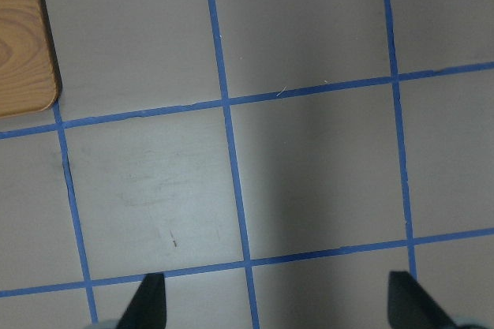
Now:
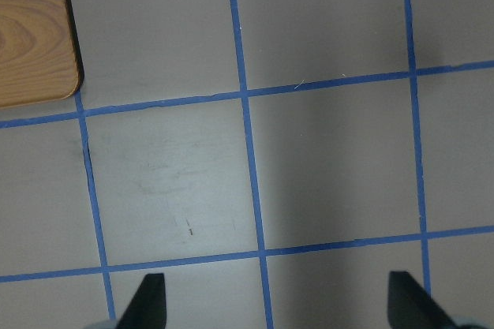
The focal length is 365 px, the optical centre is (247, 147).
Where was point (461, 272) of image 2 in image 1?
[448, 277]
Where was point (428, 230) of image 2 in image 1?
[414, 236]
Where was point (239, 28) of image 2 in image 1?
[219, 35]
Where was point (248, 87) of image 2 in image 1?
[230, 96]
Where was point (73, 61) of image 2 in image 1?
[51, 72]
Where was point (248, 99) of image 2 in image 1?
[230, 108]
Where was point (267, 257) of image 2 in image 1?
[253, 267]
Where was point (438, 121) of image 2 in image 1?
[421, 126]
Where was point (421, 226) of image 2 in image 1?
[407, 232]
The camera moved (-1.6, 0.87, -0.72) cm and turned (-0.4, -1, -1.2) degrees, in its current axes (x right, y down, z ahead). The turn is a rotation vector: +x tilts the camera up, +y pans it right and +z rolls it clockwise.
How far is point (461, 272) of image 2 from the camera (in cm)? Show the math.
In image 1: (448, 277)
Lens distortion: small
With the camera's turn undone = (448, 277) rotated by (0.4, 1, 1.2) degrees = (453, 280)
Shift in x = 453 - 461 = -8 px, too small to triangulate
Depth by eye: about 54.5 cm
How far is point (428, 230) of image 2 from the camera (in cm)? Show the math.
In image 1: (414, 236)
Lens distortion: small
With the camera's turn undone = (414, 236) rotated by (0.4, 1, 1.2) degrees = (420, 238)
Shift in x = 420 - 428 = -8 px, too small to triangulate
Depth by eye: about 53.9 cm
